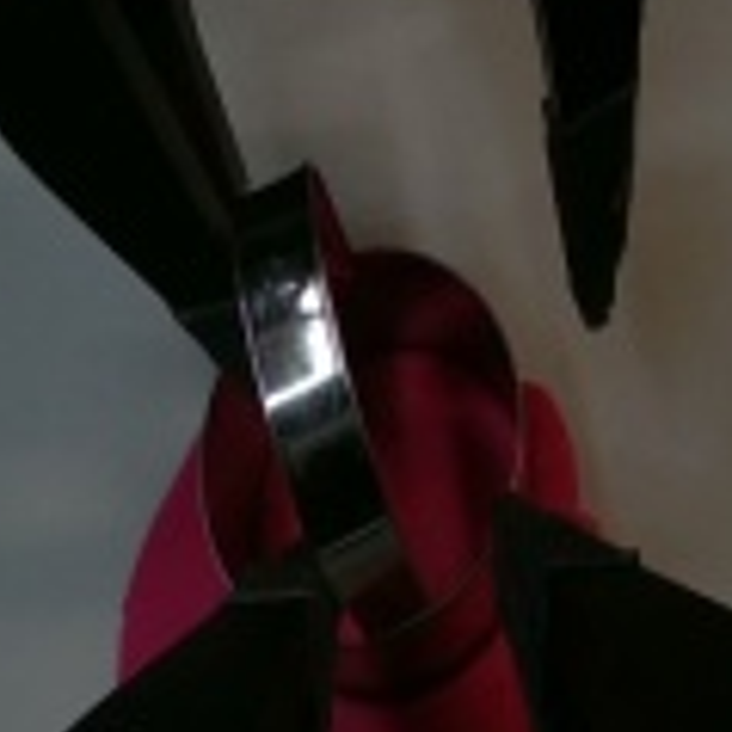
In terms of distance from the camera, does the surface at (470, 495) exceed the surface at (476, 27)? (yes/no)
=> No
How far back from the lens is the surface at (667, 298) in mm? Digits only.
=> 185
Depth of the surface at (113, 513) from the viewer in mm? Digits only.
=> 186
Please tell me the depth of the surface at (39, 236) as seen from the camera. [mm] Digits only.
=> 212
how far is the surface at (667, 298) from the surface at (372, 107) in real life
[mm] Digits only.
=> 71
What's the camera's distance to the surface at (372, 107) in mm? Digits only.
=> 211
